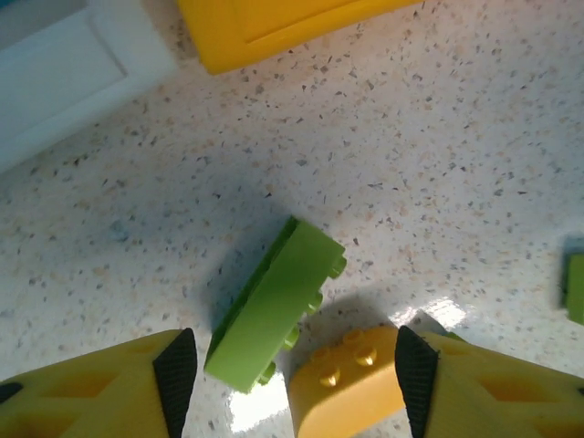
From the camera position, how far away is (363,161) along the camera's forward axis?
0.16 meters

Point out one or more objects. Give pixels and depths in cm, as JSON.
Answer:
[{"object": "white bin", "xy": [55, 83], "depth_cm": 10.6}]

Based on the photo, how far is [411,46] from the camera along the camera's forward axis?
0.15 m

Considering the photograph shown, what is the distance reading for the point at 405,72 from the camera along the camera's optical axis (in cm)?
15.5

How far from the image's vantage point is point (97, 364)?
69 millimetres

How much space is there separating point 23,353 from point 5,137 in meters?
0.09

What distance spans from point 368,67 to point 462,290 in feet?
0.36

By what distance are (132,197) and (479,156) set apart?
0.15 m

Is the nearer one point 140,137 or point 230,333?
point 230,333

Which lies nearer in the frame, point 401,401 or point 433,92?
point 401,401

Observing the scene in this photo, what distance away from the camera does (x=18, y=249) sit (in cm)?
14.2

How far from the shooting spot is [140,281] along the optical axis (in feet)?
0.49

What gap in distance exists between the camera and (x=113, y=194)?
14.5 centimetres

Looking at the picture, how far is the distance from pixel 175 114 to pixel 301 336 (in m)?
0.11

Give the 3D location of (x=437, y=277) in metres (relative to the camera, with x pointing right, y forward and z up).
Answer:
(0.067, 0.164, -0.027)

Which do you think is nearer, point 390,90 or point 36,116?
point 36,116

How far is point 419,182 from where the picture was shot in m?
0.16

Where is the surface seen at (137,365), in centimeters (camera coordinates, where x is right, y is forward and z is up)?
(-3.0, 6.9, -2.9)
